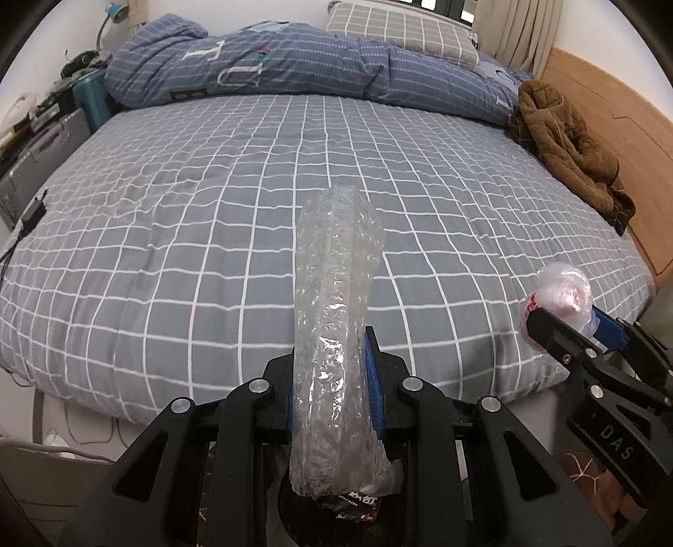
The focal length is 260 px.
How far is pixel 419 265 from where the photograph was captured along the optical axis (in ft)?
0.884

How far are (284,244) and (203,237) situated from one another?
0.308ft

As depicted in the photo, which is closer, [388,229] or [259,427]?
[259,427]

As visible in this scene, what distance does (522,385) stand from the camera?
0.223 m

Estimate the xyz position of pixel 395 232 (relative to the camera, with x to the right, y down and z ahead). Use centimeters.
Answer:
(7.4, -5.3, 30.5)

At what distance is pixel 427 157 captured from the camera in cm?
45.3

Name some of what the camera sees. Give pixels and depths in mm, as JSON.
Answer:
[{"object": "folded blue duvet", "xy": [295, 67], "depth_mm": 581}, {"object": "bed", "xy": [210, 211], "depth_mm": 288}]

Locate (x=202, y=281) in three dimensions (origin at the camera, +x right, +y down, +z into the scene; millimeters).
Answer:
(-128, 5, 229)

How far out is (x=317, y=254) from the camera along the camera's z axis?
107mm

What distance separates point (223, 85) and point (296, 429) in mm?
924

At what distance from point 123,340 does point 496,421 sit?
0.280 metres

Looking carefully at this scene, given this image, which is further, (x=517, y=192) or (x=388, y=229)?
(x=517, y=192)

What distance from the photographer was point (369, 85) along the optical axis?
0.645m

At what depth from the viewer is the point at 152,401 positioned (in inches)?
6.87

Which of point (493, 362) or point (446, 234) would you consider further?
point (446, 234)

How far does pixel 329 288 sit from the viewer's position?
0.319 feet

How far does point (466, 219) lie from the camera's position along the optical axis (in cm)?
34.0

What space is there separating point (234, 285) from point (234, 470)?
20.8 cm
